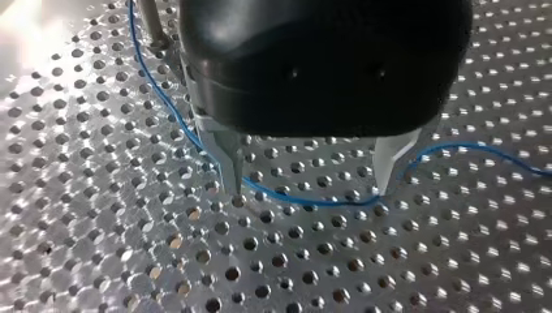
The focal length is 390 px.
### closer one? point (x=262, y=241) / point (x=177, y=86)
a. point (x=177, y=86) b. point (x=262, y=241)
b

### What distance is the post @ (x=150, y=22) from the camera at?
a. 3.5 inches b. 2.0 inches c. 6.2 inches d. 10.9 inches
d

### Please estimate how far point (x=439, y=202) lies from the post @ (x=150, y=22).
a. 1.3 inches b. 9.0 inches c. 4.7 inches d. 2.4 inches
b

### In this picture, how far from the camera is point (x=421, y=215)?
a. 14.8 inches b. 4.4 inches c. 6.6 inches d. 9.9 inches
d

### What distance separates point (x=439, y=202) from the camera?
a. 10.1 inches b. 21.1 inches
a

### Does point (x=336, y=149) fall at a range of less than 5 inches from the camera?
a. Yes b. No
b

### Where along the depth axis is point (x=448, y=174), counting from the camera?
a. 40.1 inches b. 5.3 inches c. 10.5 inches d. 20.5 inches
c

